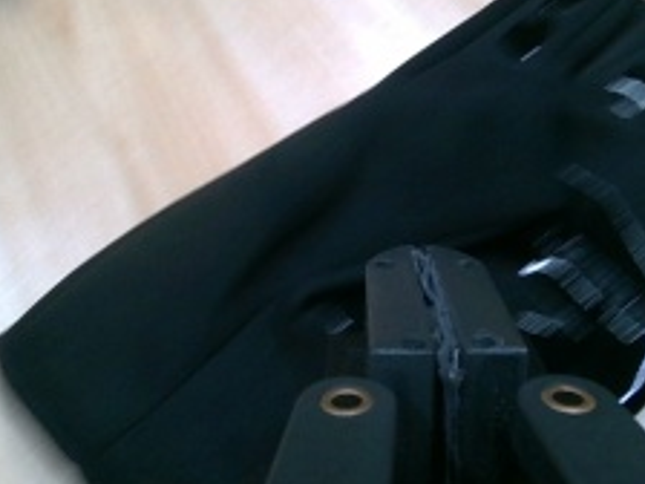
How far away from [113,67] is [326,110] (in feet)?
0.216

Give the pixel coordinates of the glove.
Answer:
(450, 182)

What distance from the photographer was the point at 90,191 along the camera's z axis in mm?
166

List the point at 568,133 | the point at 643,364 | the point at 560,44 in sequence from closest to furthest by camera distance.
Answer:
the point at 643,364 → the point at 568,133 → the point at 560,44

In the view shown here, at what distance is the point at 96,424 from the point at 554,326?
0.087 metres

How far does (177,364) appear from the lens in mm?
124

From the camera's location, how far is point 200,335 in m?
0.127

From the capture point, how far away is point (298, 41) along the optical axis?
0.184 meters

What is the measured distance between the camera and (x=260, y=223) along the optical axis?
0.139 metres

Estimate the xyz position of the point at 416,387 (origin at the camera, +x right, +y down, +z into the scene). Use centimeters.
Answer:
(1.1, 1.7, 7.3)

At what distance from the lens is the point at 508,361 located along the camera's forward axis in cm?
7.2

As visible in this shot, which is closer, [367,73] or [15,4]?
[367,73]

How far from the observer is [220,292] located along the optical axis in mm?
132

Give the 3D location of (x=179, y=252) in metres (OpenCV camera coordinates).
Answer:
(-0.030, 0.002, 0.138)

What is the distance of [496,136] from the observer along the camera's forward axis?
0.480 feet

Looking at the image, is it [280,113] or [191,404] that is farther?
[280,113]

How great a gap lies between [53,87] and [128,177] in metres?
0.043

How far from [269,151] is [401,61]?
1.89 inches
